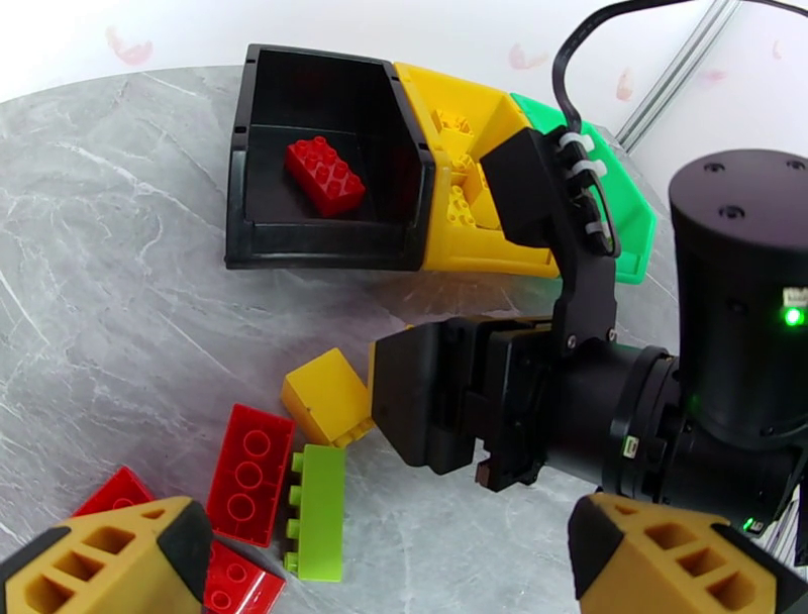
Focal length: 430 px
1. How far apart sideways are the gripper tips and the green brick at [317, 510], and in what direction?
3.6 cm left, approximately.
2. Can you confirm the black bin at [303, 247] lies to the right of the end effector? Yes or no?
No.
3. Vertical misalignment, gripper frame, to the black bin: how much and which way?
I'd say 1.1 cm up.
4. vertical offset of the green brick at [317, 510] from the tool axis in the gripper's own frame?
The up/down offset of the green brick at [317, 510] from the tool axis, in gripper coordinates, is 7.0 cm down.
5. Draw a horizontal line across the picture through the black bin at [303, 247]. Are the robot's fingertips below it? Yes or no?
Yes.
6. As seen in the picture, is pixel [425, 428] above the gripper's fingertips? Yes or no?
Yes.
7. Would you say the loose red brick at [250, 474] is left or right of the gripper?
The answer is left.
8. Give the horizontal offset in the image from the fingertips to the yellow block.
Roughly 3.4 cm left.
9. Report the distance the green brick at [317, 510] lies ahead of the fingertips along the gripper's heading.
About 5.6 cm.
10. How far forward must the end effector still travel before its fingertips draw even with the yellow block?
10.3 cm or so.
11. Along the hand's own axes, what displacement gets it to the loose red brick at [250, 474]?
Shift 6.9 cm left, 6.4 cm down and 7.0 cm forward.
